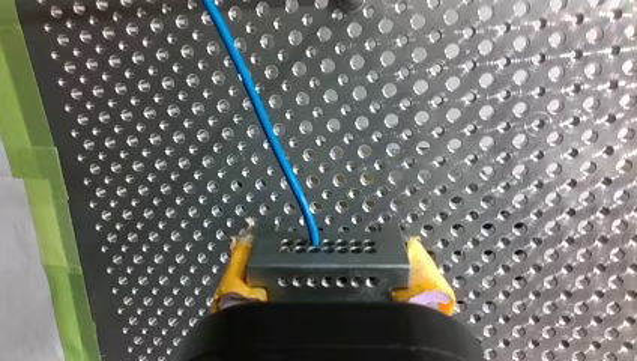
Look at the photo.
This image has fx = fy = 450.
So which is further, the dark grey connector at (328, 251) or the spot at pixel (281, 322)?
The dark grey connector at (328, 251)

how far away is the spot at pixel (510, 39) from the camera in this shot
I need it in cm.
Roughly 27.5 centimeters

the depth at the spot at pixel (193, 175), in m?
Roughly 0.350 meters

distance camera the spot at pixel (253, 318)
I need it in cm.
Roughly 8.3 centimeters

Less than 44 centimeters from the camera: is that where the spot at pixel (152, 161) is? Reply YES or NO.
YES

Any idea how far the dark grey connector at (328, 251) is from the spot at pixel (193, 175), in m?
Roughly 0.254 meters

